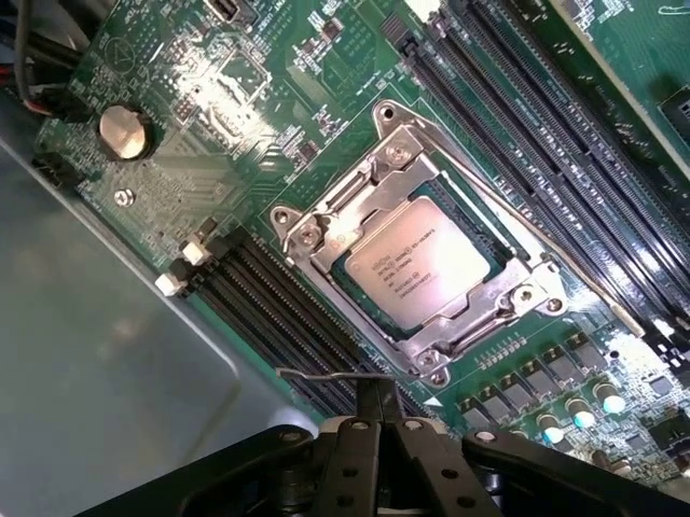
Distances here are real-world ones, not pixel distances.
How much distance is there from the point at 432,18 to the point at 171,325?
153 mm

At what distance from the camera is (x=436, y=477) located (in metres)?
0.080

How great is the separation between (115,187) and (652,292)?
214mm

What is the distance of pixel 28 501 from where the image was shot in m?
0.109

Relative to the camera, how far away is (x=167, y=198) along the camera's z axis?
17.7 cm

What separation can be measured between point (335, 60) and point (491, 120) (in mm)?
57

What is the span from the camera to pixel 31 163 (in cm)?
17.2

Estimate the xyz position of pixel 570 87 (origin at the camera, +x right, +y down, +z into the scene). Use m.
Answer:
(0.071, -0.055, 0.131)

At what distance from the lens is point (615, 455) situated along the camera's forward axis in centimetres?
18.0

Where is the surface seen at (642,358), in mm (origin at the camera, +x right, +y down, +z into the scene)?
(115, 37, 163)

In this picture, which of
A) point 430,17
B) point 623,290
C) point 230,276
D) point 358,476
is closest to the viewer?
point 358,476

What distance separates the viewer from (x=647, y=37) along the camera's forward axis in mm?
127

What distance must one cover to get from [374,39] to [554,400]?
15.8cm

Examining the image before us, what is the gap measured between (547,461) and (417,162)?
97mm

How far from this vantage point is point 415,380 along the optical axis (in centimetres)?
18.5

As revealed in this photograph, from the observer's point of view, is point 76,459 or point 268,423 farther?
point 268,423

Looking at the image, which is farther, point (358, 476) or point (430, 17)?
point (430, 17)

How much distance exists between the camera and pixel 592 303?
158 mm

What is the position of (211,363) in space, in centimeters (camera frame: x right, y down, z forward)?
(-5.8, 4.4, 18.5)

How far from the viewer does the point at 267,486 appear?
9.2 centimetres

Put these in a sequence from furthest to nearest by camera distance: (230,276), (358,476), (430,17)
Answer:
(230,276) > (430,17) > (358,476)

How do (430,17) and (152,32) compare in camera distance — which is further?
(152,32)

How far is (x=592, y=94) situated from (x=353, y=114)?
0.075 meters
